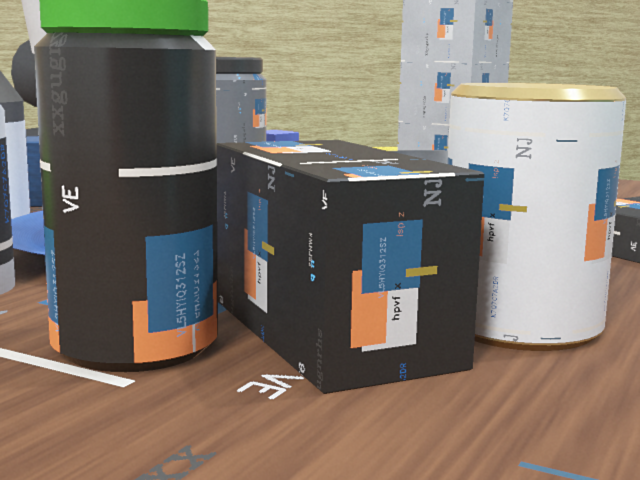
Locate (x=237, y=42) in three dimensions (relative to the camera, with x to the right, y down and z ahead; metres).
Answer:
(-0.292, -0.699, 2.989)

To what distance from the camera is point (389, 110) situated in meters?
3.287

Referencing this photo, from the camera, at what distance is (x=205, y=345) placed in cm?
34.0

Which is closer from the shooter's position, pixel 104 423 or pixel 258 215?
pixel 104 423

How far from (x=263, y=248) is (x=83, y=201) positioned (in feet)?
0.261

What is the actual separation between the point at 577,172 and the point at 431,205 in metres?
0.070

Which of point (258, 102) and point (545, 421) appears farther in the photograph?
point (258, 102)

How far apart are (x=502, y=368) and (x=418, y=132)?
43.2 centimetres

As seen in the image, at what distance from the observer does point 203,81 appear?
1.044 feet

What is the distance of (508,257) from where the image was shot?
1.148 ft

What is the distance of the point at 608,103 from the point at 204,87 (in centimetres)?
16.1

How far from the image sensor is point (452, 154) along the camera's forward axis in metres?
0.368

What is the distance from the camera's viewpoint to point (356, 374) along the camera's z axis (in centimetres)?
31.3

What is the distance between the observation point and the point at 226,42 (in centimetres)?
297.3

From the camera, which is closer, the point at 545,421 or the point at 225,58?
the point at 545,421

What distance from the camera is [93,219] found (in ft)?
1.014

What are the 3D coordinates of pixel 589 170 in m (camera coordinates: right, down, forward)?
(0.109, -0.028, 0.342)
